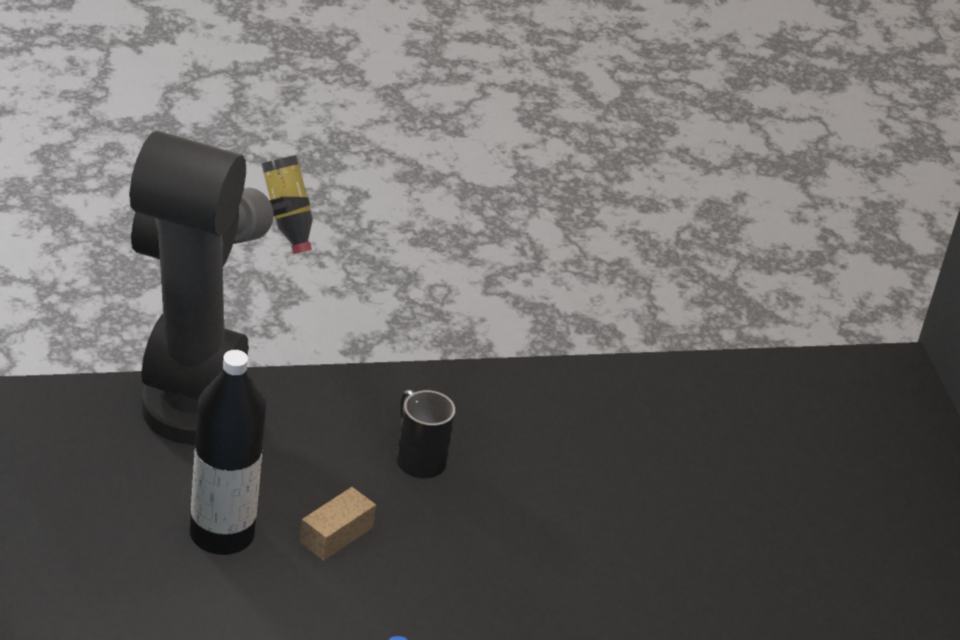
[request] Pixel <341, 604> from the mug seen at <425, 433>, distance? In meters, please. Roughly is fine. Just the number.
[reply] 0.3
[request] The bottle seen at <227, 459> from pixel <447, 164>, distance? In meters, please. Roughly is fine. Just the number.
[reply] 2.4
[request] Pixel <192, 358> from the box seen at <337, 523>, distance? In meters, please. Roughly is fine. Just the number.
[reply] 0.3
